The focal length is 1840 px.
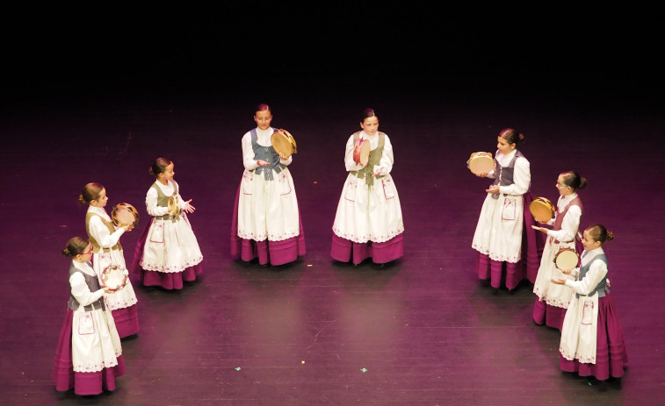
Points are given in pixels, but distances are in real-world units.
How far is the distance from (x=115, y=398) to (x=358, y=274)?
10.4 feet

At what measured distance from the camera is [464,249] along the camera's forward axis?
49.9 feet

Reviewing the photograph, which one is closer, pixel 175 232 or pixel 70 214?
pixel 175 232

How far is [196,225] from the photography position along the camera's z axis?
16.0 metres

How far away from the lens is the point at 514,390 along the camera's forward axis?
12.0 metres

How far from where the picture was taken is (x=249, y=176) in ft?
46.7

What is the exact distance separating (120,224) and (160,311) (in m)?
1.27

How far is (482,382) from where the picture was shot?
39.9ft

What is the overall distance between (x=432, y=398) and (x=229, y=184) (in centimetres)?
574

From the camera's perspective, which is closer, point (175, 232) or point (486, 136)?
point (175, 232)

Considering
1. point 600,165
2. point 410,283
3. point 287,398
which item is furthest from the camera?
point 600,165

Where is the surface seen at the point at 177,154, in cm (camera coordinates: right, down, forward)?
(-154, -48, 1824)

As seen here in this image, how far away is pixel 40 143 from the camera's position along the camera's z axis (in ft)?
61.3

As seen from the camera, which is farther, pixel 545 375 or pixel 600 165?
pixel 600 165

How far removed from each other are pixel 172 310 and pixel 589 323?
3466 millimetres

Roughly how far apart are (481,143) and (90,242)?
22.8 feet

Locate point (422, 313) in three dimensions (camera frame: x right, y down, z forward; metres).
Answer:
(0.66, 0.82, 13.64)

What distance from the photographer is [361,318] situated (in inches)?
532

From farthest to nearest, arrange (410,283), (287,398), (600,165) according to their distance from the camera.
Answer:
1. (600,165)
2. (410,283)
3. (287,398)

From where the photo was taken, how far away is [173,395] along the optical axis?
12.0 m

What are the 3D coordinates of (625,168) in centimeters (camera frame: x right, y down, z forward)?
(279, -33, 1753)

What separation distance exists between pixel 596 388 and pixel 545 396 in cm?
37

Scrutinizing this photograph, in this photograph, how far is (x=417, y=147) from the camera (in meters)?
18.6
